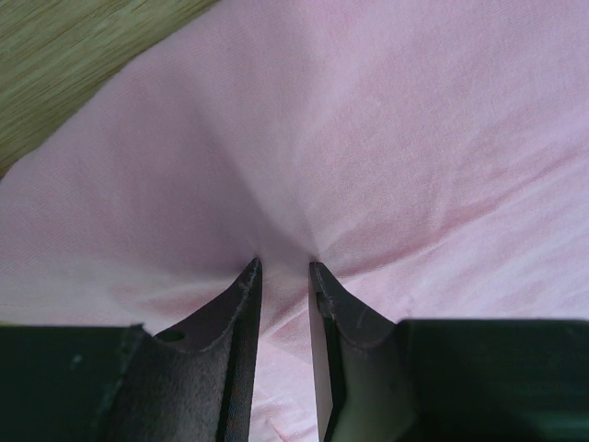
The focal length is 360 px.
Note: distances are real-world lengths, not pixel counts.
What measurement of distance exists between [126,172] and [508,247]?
0.16 meters

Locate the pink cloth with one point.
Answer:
(368, 138)

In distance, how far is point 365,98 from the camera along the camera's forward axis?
11.8 cm

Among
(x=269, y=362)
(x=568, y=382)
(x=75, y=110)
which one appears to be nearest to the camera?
(x=568, y=382)

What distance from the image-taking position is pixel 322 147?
0.414 ft

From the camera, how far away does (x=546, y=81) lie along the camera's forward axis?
12.1 centimetres

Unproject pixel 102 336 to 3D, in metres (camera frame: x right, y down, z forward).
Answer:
(-0.018, 0.010, 0.033)

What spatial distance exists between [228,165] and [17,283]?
9.8 centimetres

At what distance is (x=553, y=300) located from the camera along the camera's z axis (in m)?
0.18

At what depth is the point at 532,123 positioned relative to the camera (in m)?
0.13

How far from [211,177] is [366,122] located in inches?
2.24

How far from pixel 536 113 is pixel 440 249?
0.06 m

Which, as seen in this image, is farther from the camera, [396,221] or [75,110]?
[396,221]

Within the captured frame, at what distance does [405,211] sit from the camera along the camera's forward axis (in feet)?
0.47

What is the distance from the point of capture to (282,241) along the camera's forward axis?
0.14m

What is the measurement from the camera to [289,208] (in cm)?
13.7

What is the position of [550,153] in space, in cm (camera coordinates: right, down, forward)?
(9.7, -2.6, 13.6)

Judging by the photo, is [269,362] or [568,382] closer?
[568,382]
